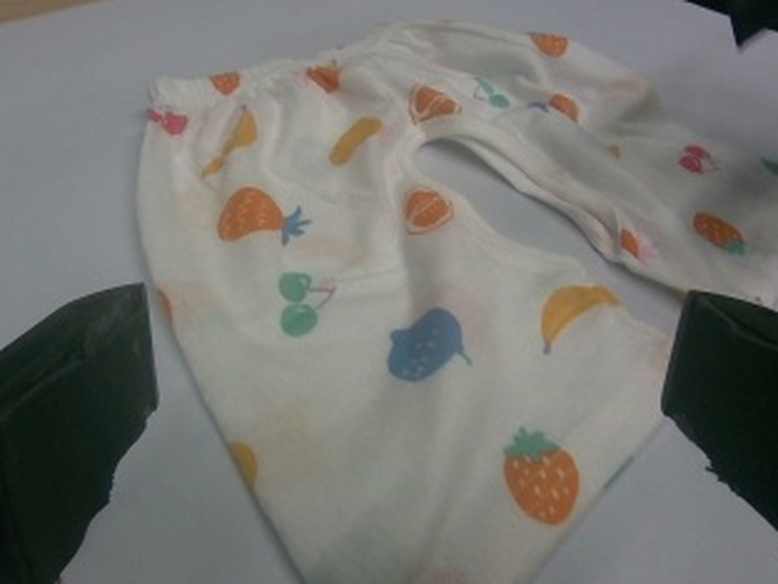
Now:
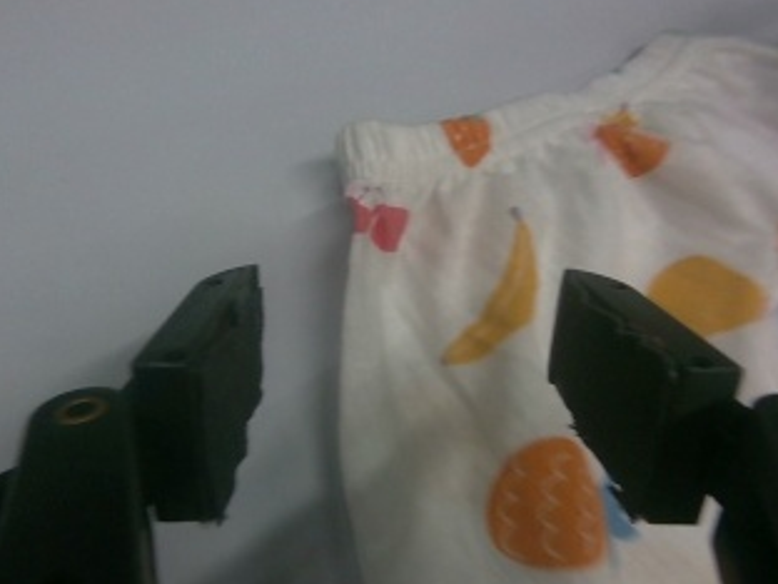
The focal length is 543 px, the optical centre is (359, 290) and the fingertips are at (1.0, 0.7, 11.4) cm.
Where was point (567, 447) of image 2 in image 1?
[256, 191]
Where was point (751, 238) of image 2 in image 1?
[385, 104]
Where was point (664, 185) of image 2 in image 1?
[345, 91]
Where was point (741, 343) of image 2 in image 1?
[367, 148]
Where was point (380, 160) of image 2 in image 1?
[169, 94]
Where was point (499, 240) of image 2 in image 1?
[240, 124]
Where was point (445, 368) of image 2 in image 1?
[203, 179]
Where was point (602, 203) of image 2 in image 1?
[304, 103]
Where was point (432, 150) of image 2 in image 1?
[202, 89]
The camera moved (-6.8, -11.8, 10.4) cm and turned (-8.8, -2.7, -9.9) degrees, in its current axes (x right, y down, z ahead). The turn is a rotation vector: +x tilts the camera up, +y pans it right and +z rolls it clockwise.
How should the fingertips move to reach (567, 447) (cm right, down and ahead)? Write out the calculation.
Match in image 1: (256, 191)
Lens distortion: small
Corrected for the turn = (256, 191) rotated by (8.8, 2.7, 9.9) degrees = (305, 88)
Parallax in y = 88 - 447 = -359 px
Pixels from centre = 88 - 290 = -202 px
Depth = (focal length × move down - pixels from centre × move ahead) / parallax = (543 × (-11.8) - (-202) × 10.4) / (-359) = (-6407.4 - (-2100.8)) / (-359) = -4306.6 / (-359) = 12.0 cm
Right of the camera = (x - centre x) × depth / focal length = (567 - 359) × 12.0 / 543 = 4.6 cm
Down from the camera = (y - centre y) × depth / focal length = (447 - 290) × 12.0 / 543 = 3.5 cm
Offset = (right, down, depth) - fingertips = (4.6, 3.5, 12.0) - (1.0, 0.7, 11.4) = (3.6, 2.8, 0.6) cm
If I closed now, would that point be between the fingertips? no
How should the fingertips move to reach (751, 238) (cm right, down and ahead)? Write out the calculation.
Match in image 1: (385, 104)
Lens distortion: small
Corrected for the turn = (385, 104) rotated by (8.8, 2.7, 9.9) degrees = (455, 14)
Parallax in x = 455 - 751 = -296 px
Pixels from centre = 455 - 359 = 96 px
Depth = (focal length × move right - pixels from centre × move ahead) / parallax = (543 × (-6.8) - 96 × 10.4) / (-296) = (-3692.4 - 998.4) / (-296) = -4690.8 / (-296) = 15.8 cm
Right of the camera = (x - centre x) × depth / focal length = (751 - 359) × 15.8 / 543 = 11.4 cm
Down from the camera = (y - centre y) × depth / focal length = (238 - 290) × 15.8 / 543 = -1.5 cm
Offset = (right, down, depth) - fingertips = (11.4, -1.5, 15.8) - (1.0, 0.7, 11.4) = (10.4, -2.2, 4.4) cm
If I closed now, would that point be between the fingertips? no
